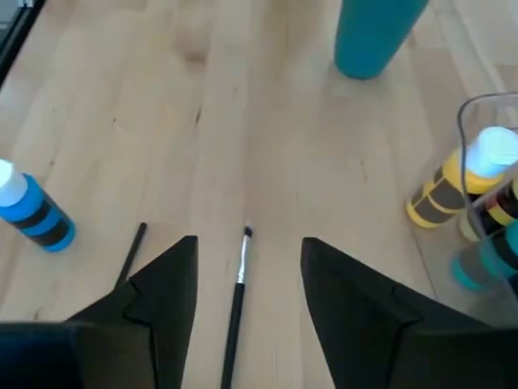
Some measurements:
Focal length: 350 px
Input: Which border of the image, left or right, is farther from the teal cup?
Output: left
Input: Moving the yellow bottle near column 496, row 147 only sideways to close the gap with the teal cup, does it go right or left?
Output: left
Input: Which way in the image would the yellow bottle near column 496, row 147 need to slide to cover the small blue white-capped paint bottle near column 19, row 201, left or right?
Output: left
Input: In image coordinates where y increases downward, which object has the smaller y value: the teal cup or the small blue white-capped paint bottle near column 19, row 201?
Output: the teal cup
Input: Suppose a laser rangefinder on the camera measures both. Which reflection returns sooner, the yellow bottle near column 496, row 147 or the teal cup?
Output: the yellow bottle
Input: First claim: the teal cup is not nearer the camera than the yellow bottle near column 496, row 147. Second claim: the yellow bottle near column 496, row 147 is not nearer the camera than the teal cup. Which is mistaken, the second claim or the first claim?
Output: the second claim
